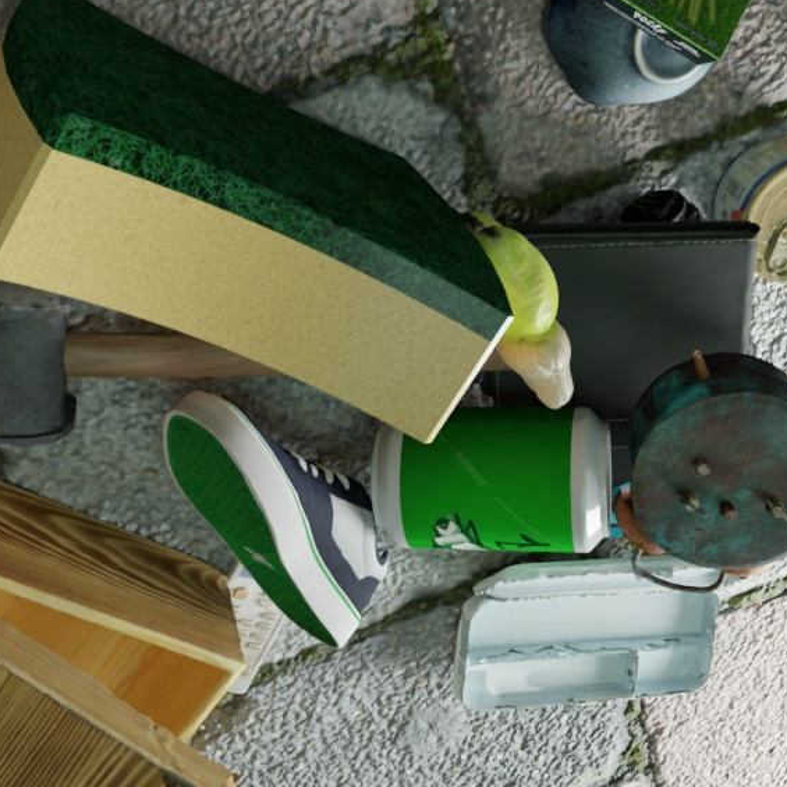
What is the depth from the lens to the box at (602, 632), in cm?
91.5
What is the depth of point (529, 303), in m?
0.684
